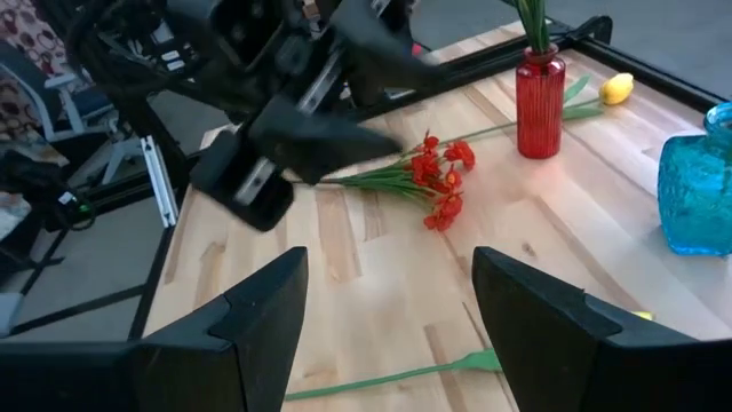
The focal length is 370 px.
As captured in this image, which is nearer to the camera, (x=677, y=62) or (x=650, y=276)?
(x=650, y=276)

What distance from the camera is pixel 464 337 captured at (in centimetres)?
33.1

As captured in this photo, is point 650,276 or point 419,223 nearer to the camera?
point 650,276

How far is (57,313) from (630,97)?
2.450m

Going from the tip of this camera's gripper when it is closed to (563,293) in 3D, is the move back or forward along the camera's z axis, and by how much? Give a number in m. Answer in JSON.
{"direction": "back", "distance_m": 0.033}

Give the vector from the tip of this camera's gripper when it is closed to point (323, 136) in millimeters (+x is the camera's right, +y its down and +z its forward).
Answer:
(-33, -53, 85)

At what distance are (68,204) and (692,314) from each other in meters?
0.897

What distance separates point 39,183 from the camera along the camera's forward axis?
2.079 feet

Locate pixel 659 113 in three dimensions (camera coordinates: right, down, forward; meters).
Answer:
(0.371, -0.113, 0.466)

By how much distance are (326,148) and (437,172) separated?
0.894ft

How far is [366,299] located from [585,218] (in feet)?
0.798

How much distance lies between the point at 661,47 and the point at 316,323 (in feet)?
8.432

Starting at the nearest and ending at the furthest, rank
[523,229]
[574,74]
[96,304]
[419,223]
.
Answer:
[523,229], [419,223], [574,74], [96,304]

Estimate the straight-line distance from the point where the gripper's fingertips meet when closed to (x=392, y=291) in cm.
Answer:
28.8

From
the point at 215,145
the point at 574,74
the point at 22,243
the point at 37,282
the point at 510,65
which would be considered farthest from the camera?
the point at 22,243

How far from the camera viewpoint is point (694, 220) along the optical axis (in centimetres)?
29.2

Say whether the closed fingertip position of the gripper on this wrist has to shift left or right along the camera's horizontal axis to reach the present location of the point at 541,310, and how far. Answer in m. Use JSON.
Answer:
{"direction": "right", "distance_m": 0.025}

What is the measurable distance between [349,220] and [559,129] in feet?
0.926

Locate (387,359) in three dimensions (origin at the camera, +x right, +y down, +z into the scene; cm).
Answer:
(1.9, 14.1, 33.5)

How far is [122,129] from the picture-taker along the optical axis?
2.699 metres

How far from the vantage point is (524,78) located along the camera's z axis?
0.415 metres

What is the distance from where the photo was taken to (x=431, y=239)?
42.2 centimetres

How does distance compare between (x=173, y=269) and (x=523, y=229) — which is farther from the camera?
(x=173, y=269)

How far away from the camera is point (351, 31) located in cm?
21.1

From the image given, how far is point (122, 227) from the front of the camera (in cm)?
229.9

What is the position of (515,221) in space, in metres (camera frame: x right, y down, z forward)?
(0.164, 0.020, 0.408)

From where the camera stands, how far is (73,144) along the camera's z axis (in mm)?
2739
